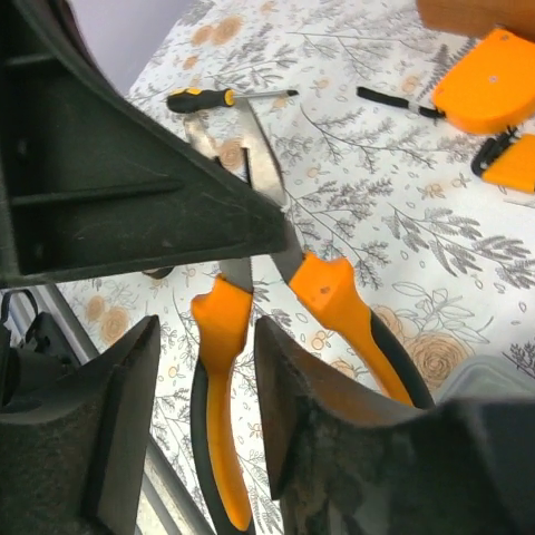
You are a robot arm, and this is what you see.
1. If the arm picks up objects in order from the right of the image to the left, which does it grab first, the screwdriver at x=185, y=100 or the pliers at x=323, y=284?
the pliers
2. If the pliers at x=323, y=284 started tipping sideways toward the screwdriver at x=185, y=100, which side of the pliers at x=323, y=284, right or left as the camera sees it, would need a brace?
left
